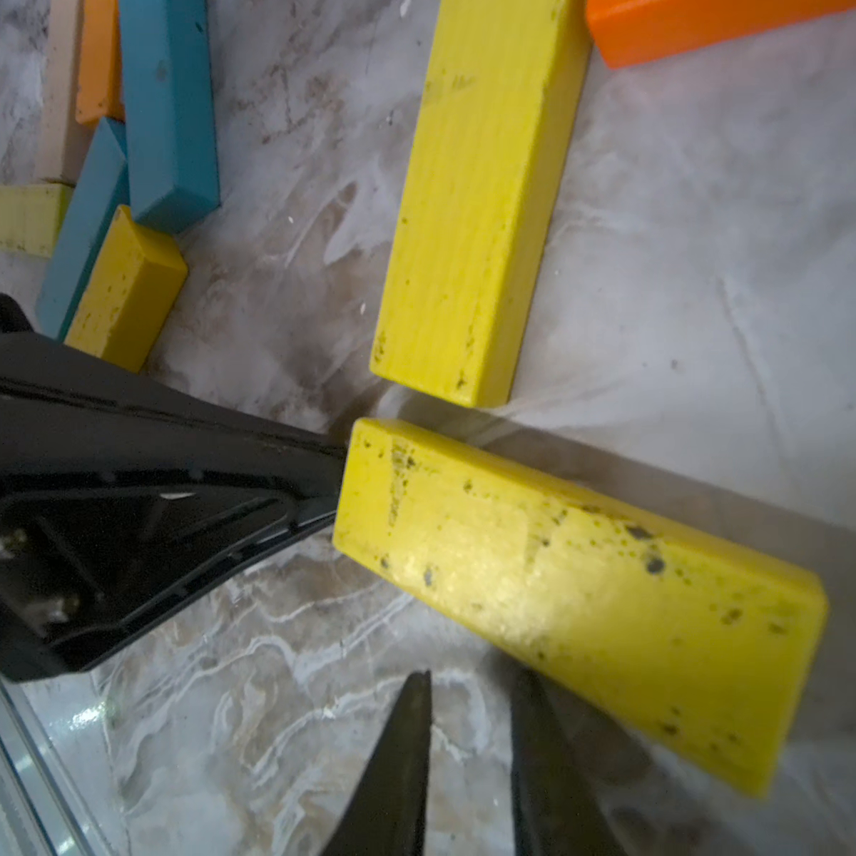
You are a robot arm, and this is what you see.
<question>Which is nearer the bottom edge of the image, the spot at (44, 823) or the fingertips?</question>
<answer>The spot at (44, 823)</answer>
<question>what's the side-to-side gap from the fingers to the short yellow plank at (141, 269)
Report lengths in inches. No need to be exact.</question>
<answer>4 in left</answer>
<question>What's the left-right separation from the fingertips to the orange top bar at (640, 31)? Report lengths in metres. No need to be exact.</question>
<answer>0.03 m right</answer>
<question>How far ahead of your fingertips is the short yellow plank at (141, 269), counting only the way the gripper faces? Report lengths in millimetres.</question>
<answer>Approximately 101 mm</answer>
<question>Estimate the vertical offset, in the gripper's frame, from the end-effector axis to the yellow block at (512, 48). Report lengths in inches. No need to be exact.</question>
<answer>4 in up</answer>
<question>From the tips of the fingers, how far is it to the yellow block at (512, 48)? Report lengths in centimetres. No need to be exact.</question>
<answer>Approximately 11 cm</answer>
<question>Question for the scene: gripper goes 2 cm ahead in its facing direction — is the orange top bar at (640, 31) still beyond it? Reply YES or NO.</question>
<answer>YES</answer>
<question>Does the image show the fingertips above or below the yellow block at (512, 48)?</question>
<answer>Below</answer>
